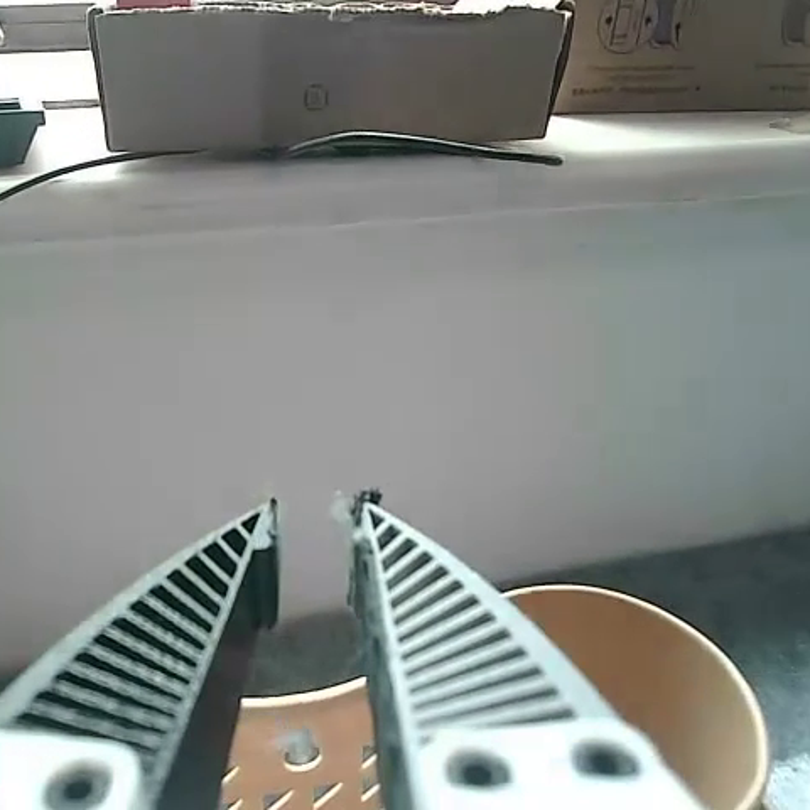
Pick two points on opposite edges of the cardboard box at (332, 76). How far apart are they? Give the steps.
Actual size ≈ 18.2 cm
Edges: (98, 76), (559, 76)
Apparent size = 559 - 98 = 461 px
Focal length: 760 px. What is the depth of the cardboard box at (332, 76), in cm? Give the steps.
Depth = focal length * actual size / apparent size = 760 * 18.2 / 461 = 30.0 cm
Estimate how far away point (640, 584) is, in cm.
48.4
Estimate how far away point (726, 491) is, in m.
0.50
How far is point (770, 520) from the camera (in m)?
0.52
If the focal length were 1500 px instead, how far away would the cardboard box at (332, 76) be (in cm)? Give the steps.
Depth = focal length * actual size / apparent size = 1500 * 18.2 / 461 = 59.2 cm
